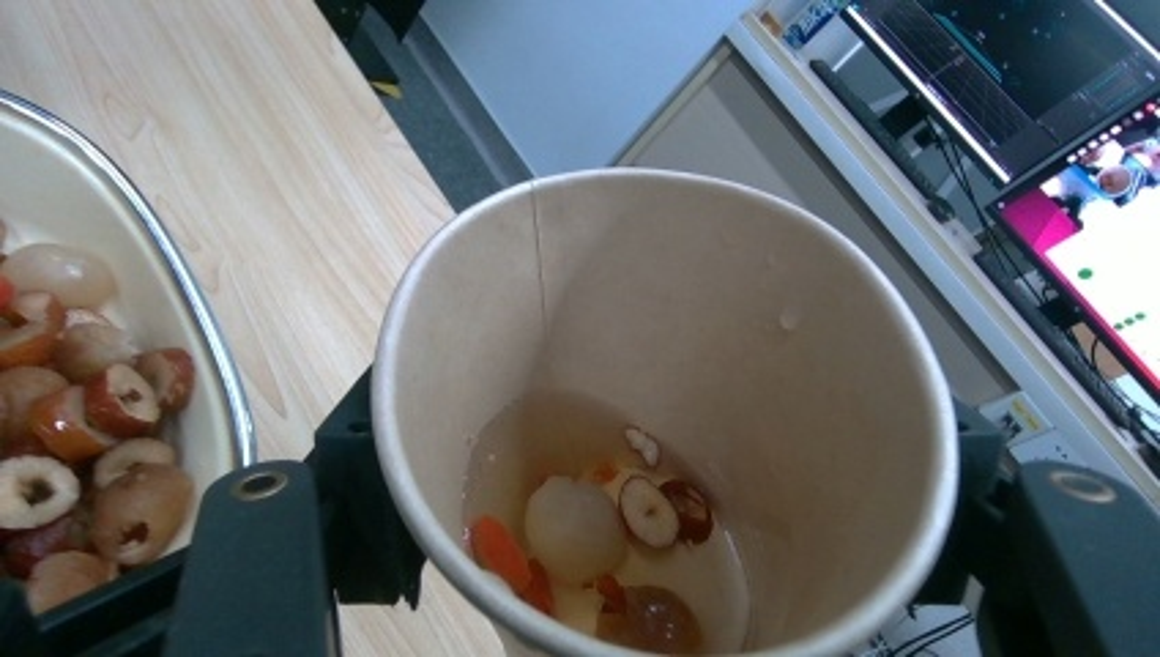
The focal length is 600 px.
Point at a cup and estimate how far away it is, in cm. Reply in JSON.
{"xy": [663, 411], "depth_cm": 13.0}
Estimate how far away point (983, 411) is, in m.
1.11
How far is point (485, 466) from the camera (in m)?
0.11
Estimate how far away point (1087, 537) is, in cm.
5.6
